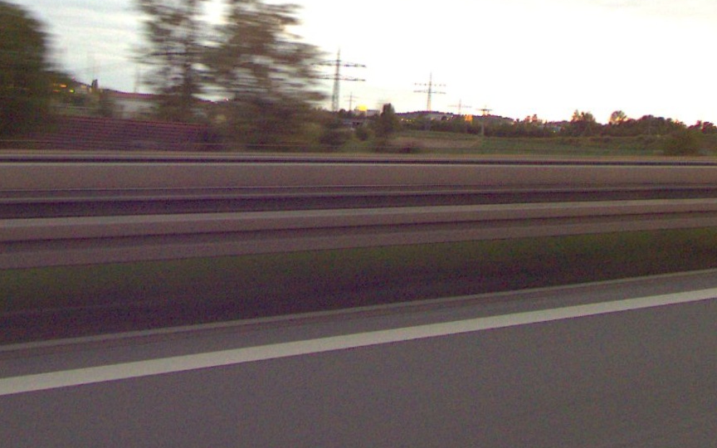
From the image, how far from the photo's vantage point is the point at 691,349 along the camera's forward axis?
6.48 meters

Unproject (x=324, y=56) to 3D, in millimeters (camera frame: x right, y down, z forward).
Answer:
(-2370, -10752, 54334)

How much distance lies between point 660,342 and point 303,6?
49799mm

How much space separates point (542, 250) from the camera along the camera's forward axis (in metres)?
10.1

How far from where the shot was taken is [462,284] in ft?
26.7

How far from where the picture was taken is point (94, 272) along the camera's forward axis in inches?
267

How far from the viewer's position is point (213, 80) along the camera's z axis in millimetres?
53332

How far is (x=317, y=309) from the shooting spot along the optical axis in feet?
22.2

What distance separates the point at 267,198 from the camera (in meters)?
10.3

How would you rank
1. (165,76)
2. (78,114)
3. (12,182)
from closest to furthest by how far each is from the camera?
(12,182), (78,114), (165,76)

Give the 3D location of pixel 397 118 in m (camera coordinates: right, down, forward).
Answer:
(2.71, -7.55, 61.03)

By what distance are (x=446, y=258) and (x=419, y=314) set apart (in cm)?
196

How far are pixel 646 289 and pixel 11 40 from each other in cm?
4465

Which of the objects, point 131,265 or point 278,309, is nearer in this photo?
point 278,309

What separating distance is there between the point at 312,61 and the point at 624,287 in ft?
150

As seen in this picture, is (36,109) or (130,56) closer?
(36,109)

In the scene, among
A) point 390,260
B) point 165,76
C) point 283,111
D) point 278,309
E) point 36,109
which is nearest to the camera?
point 278,309

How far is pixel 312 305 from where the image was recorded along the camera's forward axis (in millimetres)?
6868

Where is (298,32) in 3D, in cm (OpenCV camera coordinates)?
(-407, -1228, 5382)

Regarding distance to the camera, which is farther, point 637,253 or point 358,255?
point 637,253

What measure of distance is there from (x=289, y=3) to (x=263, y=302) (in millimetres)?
49097

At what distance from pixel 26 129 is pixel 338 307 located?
4581 cm

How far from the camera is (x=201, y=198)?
9.90 metres
